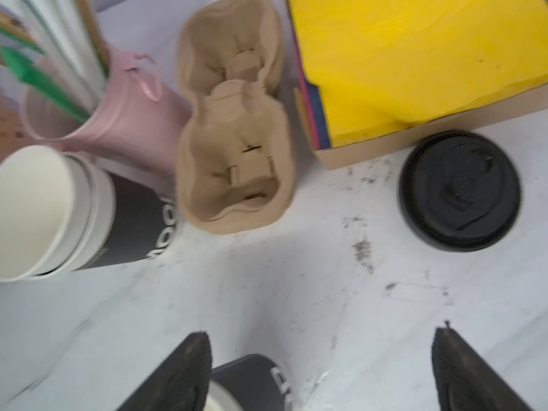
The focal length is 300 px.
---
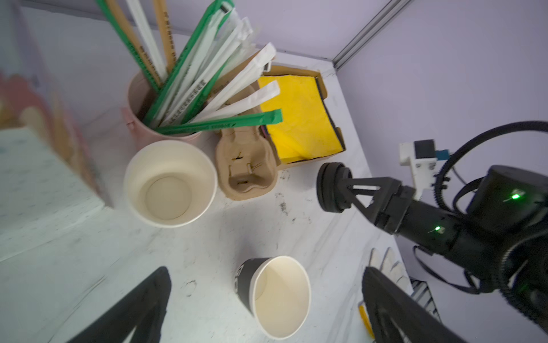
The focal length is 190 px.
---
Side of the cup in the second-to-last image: left.
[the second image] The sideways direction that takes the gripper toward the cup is left.
